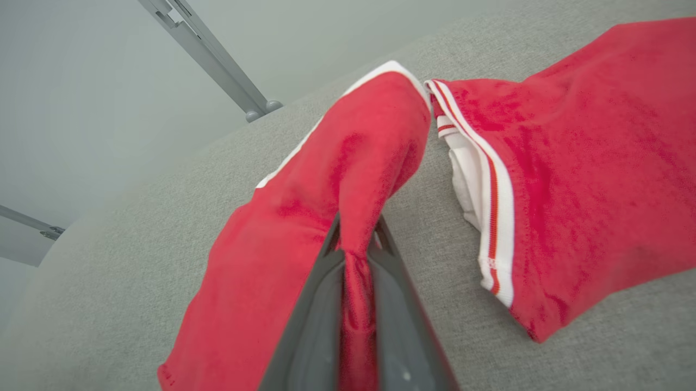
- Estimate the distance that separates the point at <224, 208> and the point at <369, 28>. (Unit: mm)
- 494 millimetres
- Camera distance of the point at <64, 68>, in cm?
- 56.5 centimetres
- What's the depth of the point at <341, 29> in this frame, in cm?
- 56.2 centimetres
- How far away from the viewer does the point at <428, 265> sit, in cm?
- 17.0 centimetres
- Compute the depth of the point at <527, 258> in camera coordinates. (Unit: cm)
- 13.0 centimetres
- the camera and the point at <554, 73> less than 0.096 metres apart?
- No
